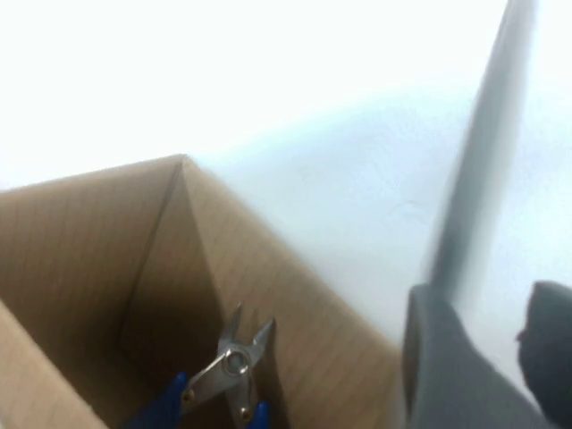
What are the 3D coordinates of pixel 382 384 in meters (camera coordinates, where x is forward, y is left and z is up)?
(0.207, -0.040, -0.063)

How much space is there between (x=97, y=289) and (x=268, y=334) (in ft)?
0.27

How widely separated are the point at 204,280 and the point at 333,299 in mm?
67

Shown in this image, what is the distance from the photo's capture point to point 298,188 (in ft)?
0.82

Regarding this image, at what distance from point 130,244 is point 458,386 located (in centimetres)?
19.7

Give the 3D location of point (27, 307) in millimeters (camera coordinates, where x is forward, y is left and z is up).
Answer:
(222, 103, -36)

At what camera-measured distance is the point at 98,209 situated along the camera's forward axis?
0.707ft

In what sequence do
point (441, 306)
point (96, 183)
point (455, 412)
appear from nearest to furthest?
point (455, 412) < point (441, 306) < point (96, 183)

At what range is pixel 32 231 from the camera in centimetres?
19.7

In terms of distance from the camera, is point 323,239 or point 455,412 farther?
point 323,239

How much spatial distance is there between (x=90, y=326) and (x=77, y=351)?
0.02 meters

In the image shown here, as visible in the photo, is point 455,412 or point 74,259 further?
point 74,259

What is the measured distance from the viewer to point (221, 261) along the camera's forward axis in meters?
0.24

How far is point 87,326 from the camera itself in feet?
0.87

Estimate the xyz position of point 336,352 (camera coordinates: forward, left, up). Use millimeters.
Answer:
(217, -23, -53)

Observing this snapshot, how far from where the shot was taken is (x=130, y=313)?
0.28m

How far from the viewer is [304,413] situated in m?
0.23

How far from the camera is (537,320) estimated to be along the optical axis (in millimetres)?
108

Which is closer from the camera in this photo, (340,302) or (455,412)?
(455,412)

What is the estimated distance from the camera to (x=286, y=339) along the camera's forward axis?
23.0 cm

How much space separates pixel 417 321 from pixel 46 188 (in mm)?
144

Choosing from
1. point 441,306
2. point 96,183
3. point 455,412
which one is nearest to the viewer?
point 455,412
